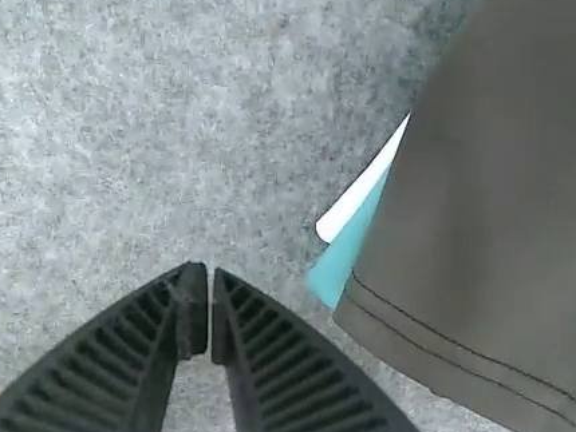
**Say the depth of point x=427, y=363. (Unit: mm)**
It's about 204mm away.

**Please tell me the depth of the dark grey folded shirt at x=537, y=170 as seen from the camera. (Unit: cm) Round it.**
Roughly 18cm.

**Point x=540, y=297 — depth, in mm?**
Around 195mm.

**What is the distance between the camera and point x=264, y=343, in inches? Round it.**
About 4in.

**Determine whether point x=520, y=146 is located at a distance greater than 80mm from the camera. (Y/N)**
Y.

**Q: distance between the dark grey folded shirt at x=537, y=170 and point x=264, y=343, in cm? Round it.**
Somewhere around 11cm.

